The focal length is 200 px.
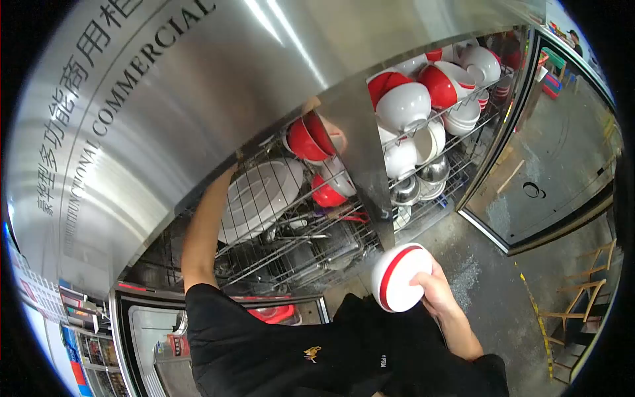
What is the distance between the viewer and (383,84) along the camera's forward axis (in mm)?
341

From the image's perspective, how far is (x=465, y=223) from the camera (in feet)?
4.07

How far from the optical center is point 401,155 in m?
0.45

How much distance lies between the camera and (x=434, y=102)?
36.8 centimetres

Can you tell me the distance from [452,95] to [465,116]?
0.21 m

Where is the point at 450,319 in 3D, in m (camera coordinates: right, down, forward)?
(0.244, 0.220, 0.269)

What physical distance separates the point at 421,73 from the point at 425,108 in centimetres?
11.1

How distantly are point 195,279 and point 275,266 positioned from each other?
76.4cm

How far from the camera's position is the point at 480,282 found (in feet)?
3.40

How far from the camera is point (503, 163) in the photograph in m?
1.19

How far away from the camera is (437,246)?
1.30 metres

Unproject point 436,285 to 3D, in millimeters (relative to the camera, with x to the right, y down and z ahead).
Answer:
(198, 141, 277)

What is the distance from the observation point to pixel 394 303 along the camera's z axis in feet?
1.01

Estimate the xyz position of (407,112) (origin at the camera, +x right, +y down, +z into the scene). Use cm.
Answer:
(16.9, -16.8, 33.3)

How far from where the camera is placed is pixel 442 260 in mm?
1253
